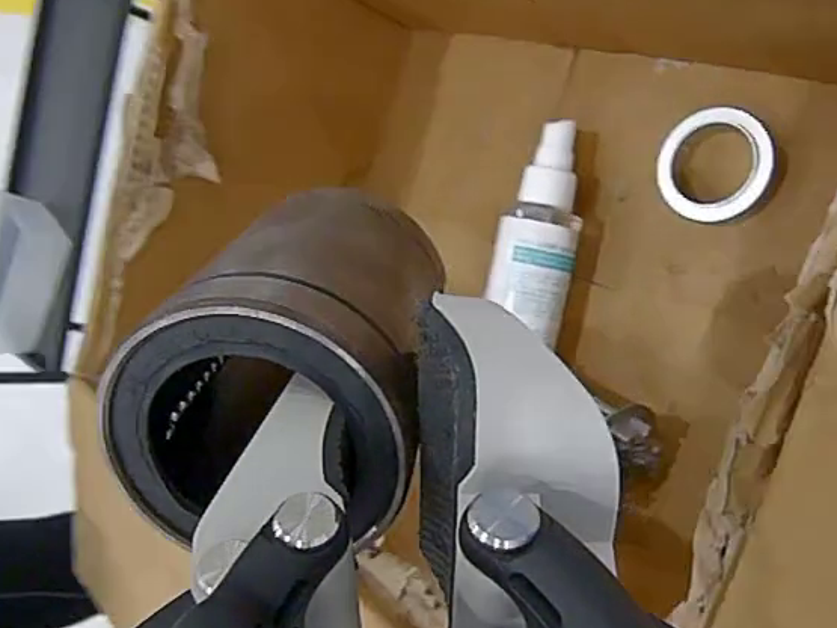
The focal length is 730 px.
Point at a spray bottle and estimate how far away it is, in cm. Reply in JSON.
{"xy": [534, 255], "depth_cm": 34.3}
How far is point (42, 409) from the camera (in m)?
2.108
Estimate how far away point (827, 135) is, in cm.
30.0
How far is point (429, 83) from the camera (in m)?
0.420
